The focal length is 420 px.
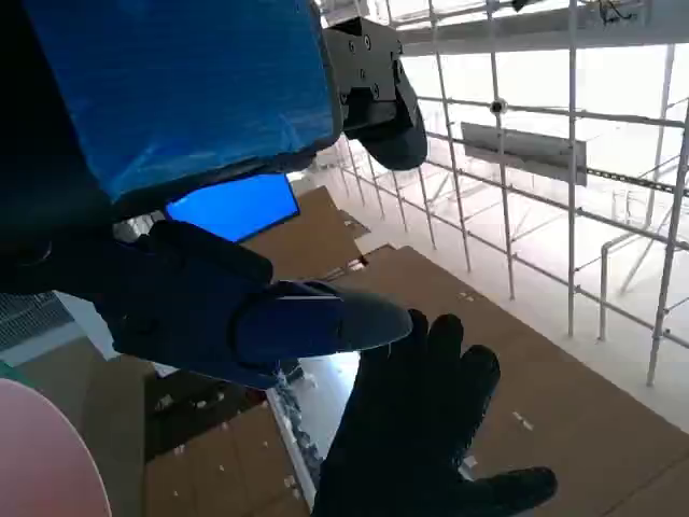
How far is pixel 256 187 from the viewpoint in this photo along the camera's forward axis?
1194 mm

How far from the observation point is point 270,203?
1223 mm
